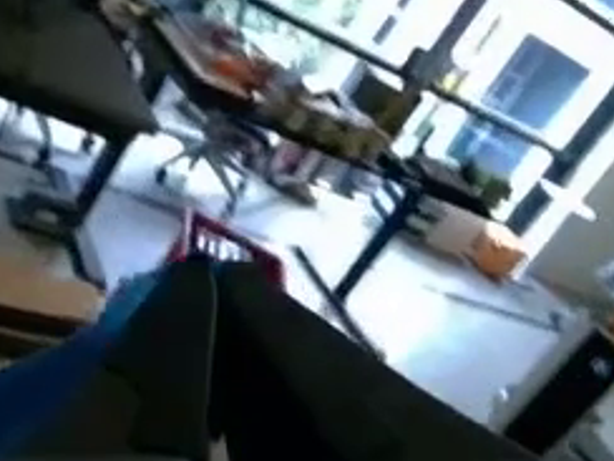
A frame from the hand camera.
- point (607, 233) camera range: 4.9 meters
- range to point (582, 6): 4.5 meters
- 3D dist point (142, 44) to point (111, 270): 0.8 meters
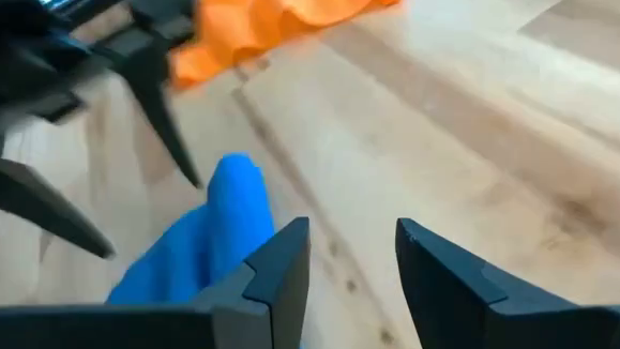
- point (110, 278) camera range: 0.2 meters
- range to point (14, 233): 0.3 meters
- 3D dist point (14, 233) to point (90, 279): 0.1 meters
